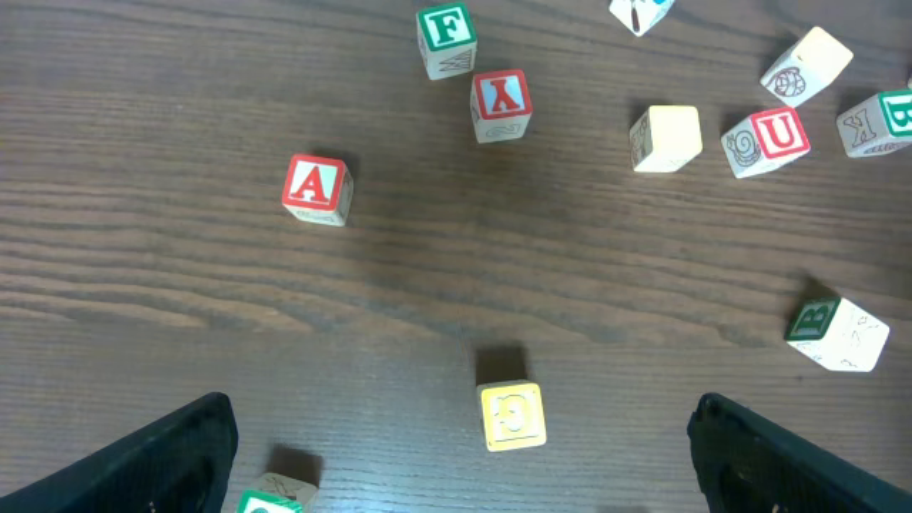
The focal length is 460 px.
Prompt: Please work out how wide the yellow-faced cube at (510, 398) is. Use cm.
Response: 3.0 cm

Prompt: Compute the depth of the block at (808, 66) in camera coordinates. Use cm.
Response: 28.1 cm

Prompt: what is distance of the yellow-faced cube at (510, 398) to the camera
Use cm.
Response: 23.3 cm

